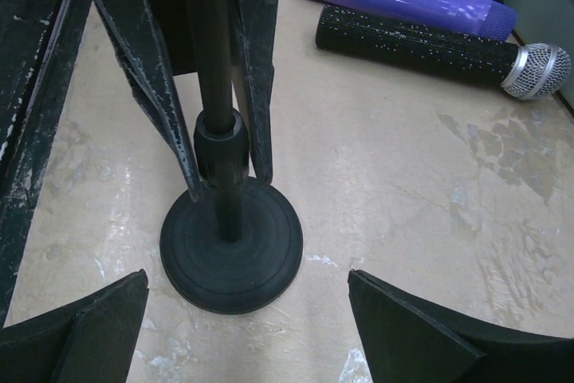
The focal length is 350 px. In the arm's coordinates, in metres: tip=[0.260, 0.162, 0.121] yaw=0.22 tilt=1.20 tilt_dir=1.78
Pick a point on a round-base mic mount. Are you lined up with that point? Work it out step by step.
Round-base mic mount: at (229, 275)
Spot straight below the gripper: (245, 318)
Offset right in the picture ~ -0.012 m
Offset up in the picture ~ 0.028 m
Picture right, in the arm's axes = (cos(yaw), sin(yaw)) = (cos(0.22), sin(0.22)) = (0.976, 0.218)
Picture up, in the arm's axes = (-sin(yaw), cos(yaw)) = (-0.218, 0.976)
Move = offset right * picture right + offset up * picture up = -0.012 * (0.976, 0.218) + 0.028 * (-0.218, 0.976) = (-0.018, 0.025) m
Goal = tip + move = (0.260, 0.162) + (-0.018, 0.025) = (0.242, 0.187) m
Length of the move = sqrt((-0.018)**2 + 0.025**2) = 0.031 m
Lined up (within 0.02 m)? 0.031 >= 0.02, so no
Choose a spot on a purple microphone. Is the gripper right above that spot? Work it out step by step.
Purple microphone: at (480, 17)
Spot straight below the gripper: (245, 318)
Offset right in the picture ~ 0.230 m
Offset up in the picture ~ 0.270 m
Picture right, in the arm's axes = (cos(yaw), sin(yaw)) = (cos(0.22), sin(0.22)) = (0.976, 0.218)
Picture up, in the arm's axes = (-sin(yaw), cos(yaw)) = (-0.218, 0.976)
Move = offset right * picture right + offset up * picture up = 0.230 * (0.976, 0.218) + 0.270 * (-0.218, 0.976) = (0.166, 0.314) m
Goal = tip + move = (0.260, 0.162) + (0.166, 0.314) = (0.426, 0.476) m
Length of the move = sqrt(0.166**2 + 0.314**2) = 0.355 m
Lined up (within 0.02 m)? 0.355 >= 0.02, so no
